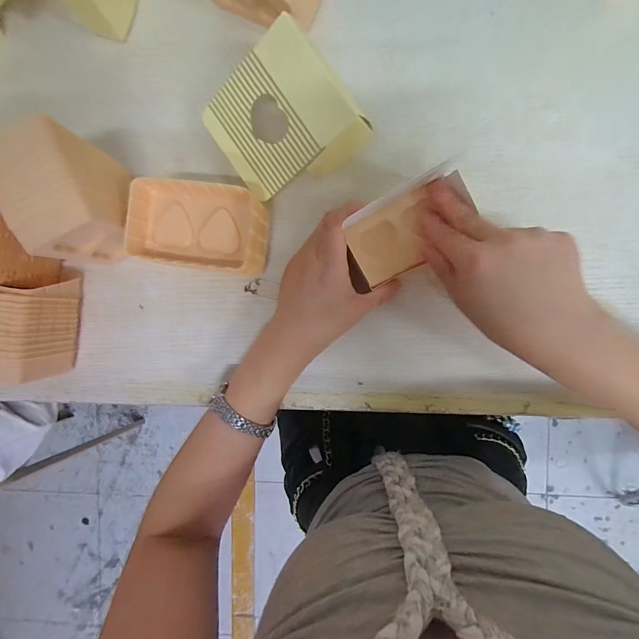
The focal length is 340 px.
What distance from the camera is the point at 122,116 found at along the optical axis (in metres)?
0.332

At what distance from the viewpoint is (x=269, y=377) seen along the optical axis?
0.284 m

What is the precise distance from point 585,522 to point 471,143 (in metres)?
1.215

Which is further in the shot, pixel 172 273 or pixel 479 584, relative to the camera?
pixel 172 273

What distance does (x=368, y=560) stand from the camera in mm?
211

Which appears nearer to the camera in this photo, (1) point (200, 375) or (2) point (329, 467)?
(1) point (200, 375)

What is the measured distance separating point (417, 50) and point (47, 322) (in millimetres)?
423

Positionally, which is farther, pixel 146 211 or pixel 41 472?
pixel 41 472

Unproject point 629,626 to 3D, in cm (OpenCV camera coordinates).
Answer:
(14.6, 14.5, 15.9)

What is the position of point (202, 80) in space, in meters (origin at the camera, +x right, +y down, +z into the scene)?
(-0.115, -0.234, 0.331)

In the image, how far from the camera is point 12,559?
1125mm

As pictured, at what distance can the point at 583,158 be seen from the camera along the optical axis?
307 millimetres

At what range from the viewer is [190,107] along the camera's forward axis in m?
0.334

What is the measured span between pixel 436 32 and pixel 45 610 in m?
1.803

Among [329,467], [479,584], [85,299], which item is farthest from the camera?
[329,467]

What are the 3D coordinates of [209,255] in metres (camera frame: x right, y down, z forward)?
(-0.092, -0.053, 0.282)

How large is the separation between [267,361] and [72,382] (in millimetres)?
219

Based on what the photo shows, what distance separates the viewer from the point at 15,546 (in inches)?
44.17

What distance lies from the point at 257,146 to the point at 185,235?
0.096m

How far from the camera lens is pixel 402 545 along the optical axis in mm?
216

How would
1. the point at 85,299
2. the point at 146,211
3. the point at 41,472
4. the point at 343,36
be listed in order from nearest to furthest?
1. the point at 146,211
2. the point at 343,36
3. the point at 85,299
4. the point at 41,472

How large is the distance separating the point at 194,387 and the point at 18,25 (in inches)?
15.78

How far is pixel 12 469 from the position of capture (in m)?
0.622
